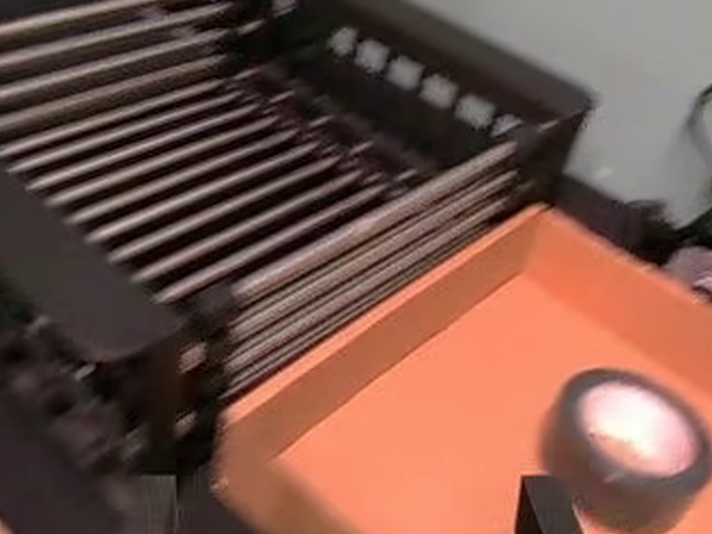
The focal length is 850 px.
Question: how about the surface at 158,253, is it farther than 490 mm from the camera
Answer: No

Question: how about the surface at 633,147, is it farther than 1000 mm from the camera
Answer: No

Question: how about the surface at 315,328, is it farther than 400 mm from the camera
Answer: No

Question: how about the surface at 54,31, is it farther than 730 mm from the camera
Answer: No

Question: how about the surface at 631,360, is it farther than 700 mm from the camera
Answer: No

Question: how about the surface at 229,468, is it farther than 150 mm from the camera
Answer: Yes

